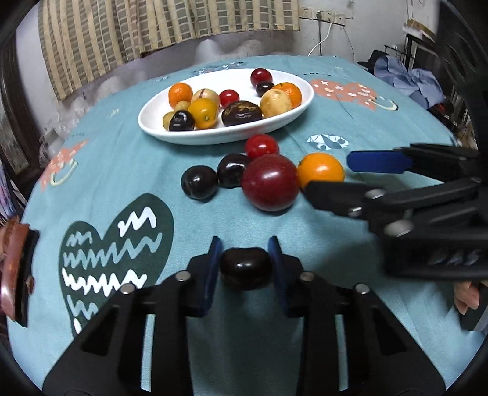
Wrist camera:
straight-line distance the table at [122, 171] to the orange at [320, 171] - 0.213 m.
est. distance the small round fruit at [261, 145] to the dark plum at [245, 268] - 0.104 m.
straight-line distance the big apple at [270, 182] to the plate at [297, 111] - 0.104 m.
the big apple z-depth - 0.122 m.
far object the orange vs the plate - The plate.
